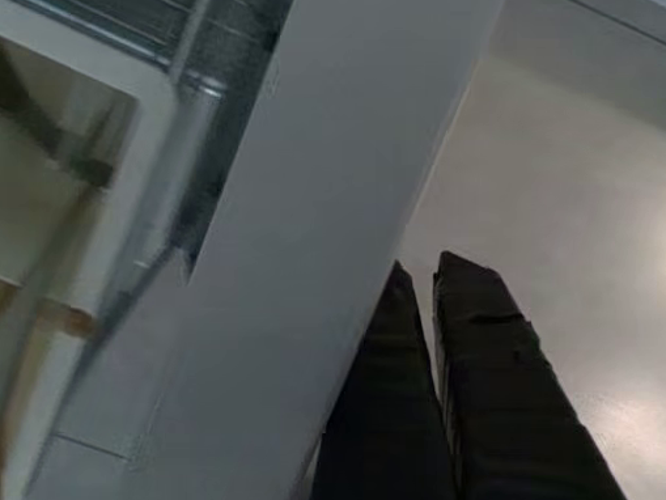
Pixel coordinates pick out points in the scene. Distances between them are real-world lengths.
Point (565, 250) and point (644, 323) sit about 0.119 m from each other.
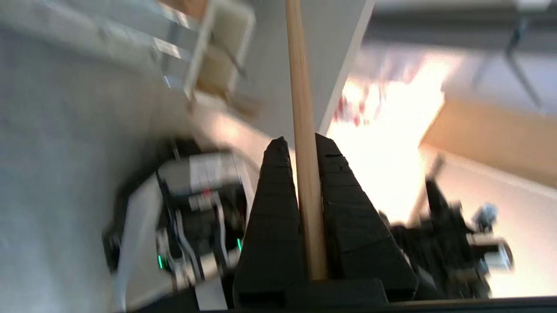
Point (380, 188) and point (31, 268) sit about 1.804 m from each other.
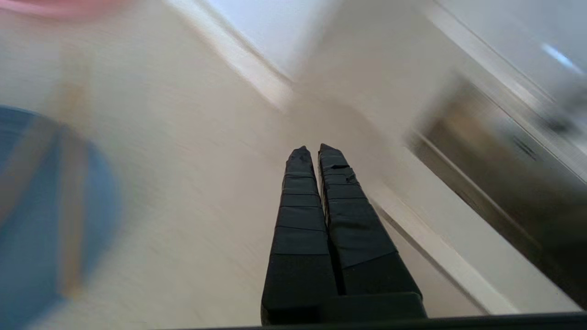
Point (90, 285) and point (128, 273) sit about 0.028 m from each other.
